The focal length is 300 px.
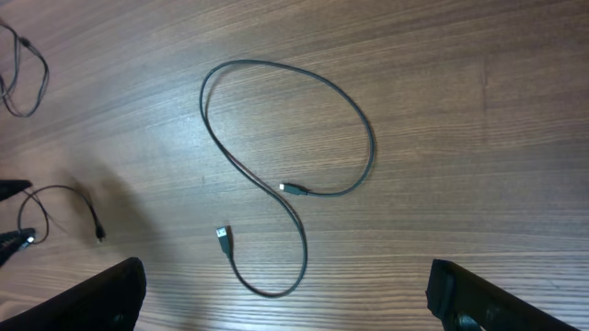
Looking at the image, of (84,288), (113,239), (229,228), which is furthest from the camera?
(113,239)

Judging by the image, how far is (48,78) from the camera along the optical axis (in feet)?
1.75

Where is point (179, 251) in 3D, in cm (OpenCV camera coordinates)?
(-17.9, 14.0, 47.8)

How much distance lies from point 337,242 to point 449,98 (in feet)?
0.73

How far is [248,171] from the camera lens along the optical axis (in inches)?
16.84

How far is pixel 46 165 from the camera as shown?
0.56m

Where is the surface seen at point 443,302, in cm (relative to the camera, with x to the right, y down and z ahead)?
(4.5, 4.1, 8.8)

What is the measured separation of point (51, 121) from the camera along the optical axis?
540 millimetres

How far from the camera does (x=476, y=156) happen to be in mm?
339

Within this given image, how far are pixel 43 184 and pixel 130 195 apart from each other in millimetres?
211

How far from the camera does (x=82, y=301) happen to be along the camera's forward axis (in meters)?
0.07

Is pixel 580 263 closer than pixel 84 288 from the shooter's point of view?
No

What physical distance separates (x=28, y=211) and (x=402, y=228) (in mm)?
692

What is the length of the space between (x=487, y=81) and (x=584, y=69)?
3.38 inches

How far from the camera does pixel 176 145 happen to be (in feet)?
1.52

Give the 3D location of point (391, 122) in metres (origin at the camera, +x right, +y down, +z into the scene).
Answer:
(0.122, -0.051, 0.364)

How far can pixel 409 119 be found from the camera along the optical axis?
0.36m

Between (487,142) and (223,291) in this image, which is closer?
(487,142)

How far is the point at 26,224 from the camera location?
0.59 meters

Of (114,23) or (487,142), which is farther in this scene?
(114,23)

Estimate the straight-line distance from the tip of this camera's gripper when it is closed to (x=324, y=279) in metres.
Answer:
0.34

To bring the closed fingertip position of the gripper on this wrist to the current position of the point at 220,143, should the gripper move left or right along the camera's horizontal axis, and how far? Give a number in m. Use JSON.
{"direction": "left", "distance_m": 0.104}

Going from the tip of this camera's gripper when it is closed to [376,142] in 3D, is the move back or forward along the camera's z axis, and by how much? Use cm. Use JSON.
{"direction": "forward", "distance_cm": 27.6}

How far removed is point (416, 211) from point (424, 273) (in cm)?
7.8

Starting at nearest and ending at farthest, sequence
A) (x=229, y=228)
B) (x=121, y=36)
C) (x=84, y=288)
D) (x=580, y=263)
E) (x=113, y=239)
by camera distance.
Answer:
(x=84, y=288) → (x=580, y=263) → (x=229, y=228) → (x=121, y=36) → (x=113, y=239)

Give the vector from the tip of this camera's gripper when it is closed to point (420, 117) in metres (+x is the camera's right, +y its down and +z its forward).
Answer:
(0.153, -0.091, 0.259)

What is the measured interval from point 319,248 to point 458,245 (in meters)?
0.17
